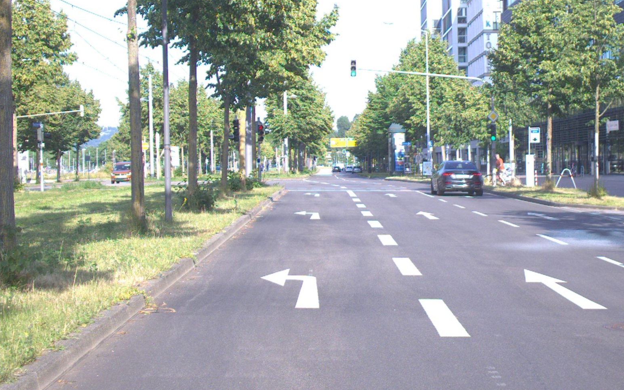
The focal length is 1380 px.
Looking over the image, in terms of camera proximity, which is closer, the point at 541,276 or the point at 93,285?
the point at 93,285

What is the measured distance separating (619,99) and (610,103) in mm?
334

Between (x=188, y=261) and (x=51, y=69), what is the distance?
45803 mm

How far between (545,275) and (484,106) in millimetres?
55993

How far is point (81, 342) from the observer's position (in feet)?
33.9

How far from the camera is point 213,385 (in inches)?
364

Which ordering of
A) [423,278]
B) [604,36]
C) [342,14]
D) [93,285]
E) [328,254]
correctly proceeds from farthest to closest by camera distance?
[342,14], [604,36], [328,254], [423,278], [93,285]

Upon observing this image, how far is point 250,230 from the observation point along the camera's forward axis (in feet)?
91.7

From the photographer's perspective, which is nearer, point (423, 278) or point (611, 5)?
point (423, 278)

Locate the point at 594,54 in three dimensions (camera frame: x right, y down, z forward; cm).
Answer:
(911, -450, 4419)

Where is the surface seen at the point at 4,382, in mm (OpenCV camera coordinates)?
(-1850, 1122, 8340)

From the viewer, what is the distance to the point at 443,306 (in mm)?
14081

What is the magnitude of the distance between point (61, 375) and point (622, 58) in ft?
122

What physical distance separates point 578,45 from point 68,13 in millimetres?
28166

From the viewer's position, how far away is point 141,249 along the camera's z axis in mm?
19858

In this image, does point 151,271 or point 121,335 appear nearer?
point 121,335

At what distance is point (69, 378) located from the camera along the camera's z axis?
9365 millimetres

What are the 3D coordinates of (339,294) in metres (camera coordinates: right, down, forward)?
(0.31, 1.11, 15.53)

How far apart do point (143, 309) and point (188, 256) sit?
5274 millimetres

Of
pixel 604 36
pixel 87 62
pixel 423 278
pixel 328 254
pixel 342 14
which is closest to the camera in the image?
pixel 423 278

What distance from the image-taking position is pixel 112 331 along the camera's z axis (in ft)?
36.5

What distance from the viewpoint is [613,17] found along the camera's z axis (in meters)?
43.1

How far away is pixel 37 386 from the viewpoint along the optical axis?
27.8ft
